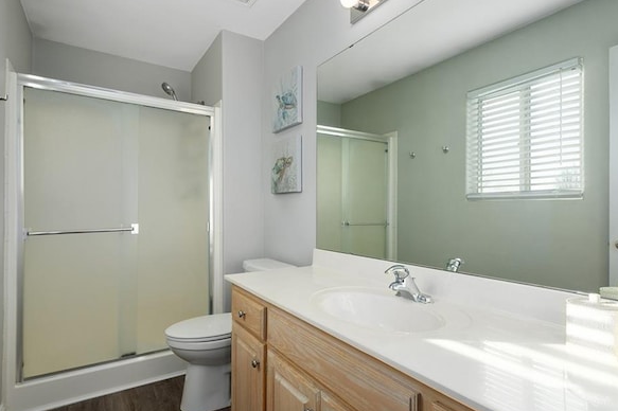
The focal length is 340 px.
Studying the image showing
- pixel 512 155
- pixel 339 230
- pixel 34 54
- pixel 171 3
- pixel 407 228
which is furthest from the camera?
pixel 34 54

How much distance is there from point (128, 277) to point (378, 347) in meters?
2.00

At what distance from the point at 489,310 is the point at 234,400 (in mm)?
1207

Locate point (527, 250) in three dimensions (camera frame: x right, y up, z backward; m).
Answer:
(0.65, -0.13, -1.04)

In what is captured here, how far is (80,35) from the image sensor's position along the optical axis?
255cm

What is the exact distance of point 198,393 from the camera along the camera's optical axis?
6.21 ft

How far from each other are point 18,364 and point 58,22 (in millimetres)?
2229

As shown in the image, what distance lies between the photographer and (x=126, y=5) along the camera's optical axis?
2.18 m

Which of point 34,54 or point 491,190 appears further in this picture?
point 34,54

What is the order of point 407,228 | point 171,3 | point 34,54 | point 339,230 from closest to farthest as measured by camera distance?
point 407,228 → point 339,230 → point 171,3 → point 34,54

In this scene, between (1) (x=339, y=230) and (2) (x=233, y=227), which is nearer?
(1) (x=339, y=230)

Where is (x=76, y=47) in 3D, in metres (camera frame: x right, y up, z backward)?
(-1.87, 1.27, -2.72)

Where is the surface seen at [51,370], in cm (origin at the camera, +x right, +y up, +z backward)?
(-152, -97, -199)

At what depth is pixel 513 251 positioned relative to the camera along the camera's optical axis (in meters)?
1.08

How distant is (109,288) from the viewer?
2.20 m

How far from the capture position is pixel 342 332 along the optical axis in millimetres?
910

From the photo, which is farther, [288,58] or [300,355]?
[288,58]

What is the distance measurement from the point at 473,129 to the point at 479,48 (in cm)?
27

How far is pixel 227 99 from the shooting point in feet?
8.12

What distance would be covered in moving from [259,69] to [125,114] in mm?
1001

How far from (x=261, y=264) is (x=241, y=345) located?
2.47 ft

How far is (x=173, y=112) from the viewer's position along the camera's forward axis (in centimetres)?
244

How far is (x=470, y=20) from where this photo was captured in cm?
123
